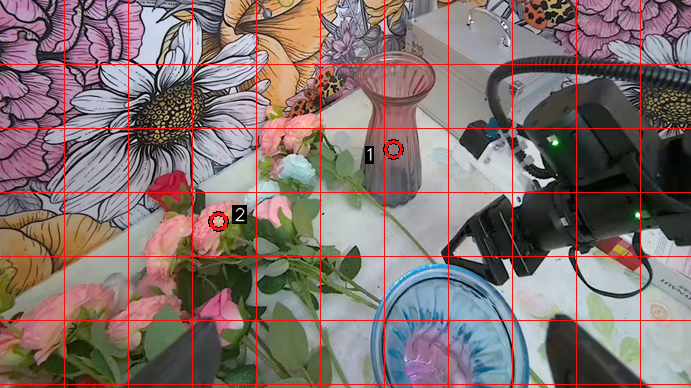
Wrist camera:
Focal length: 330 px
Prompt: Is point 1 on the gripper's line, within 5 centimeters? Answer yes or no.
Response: No.

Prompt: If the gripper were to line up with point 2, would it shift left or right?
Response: Left.

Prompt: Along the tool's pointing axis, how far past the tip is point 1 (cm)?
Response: 35.3 centimeters.

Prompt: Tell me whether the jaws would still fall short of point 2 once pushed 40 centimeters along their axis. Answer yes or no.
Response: No.

